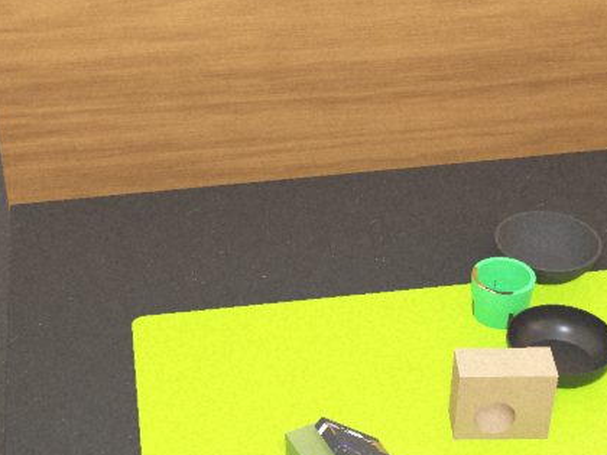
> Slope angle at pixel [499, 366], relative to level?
0°
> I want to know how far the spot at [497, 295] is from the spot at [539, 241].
6in
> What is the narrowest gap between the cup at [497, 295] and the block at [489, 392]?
4in
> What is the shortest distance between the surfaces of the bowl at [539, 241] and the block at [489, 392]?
6in
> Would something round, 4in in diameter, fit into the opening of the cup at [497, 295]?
no
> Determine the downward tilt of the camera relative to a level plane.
34°
